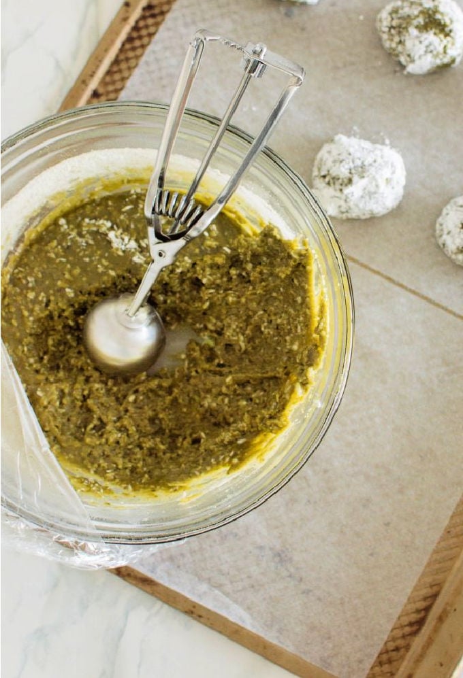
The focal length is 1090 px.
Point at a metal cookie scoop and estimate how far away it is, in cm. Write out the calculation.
Pixel: (176, 215)
Edge pixels: (105, 370), (252, 46)
Size in pixels = √((252 − 105)² + (370 − 46)²) = 356 px
Real size ≈ 18.5 cm
Distance = focal length × real size ÷ size in pixels = 1090 × 18.5 ÷ 356 = 56.6 cm
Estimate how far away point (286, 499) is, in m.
0.651
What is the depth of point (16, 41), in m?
0.674
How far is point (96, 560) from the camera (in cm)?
63.0
